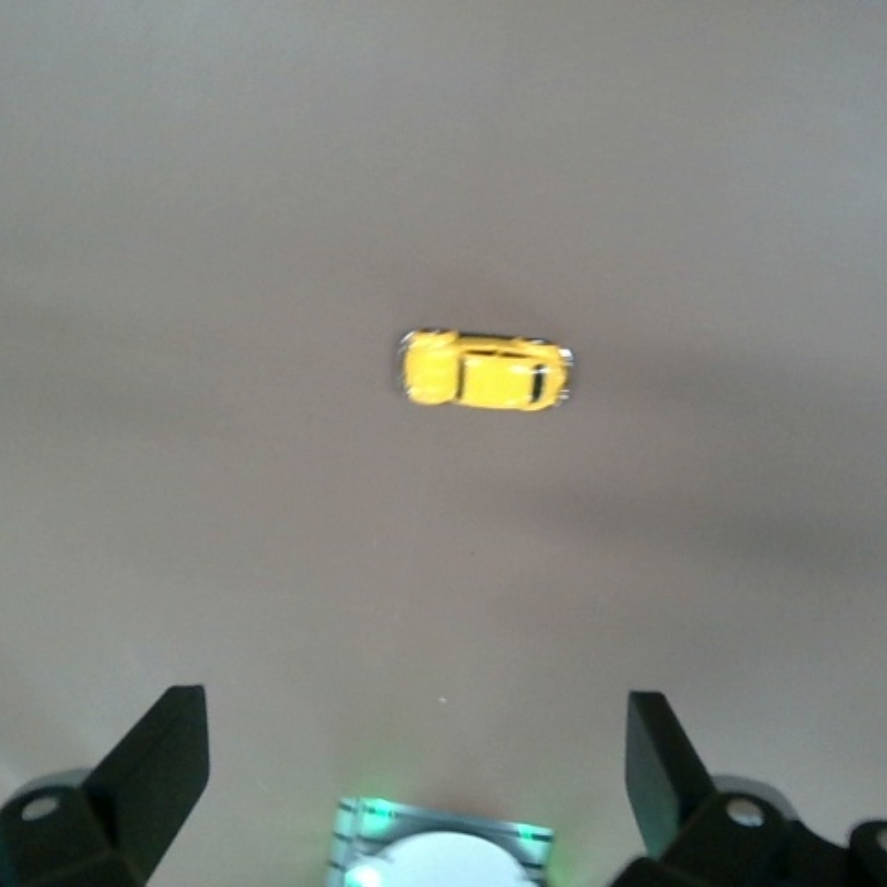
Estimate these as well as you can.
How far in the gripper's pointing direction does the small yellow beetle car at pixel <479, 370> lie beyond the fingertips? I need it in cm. 29.8
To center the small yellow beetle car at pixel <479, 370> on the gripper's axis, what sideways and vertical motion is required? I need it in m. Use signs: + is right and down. (+0.019, -0.074)
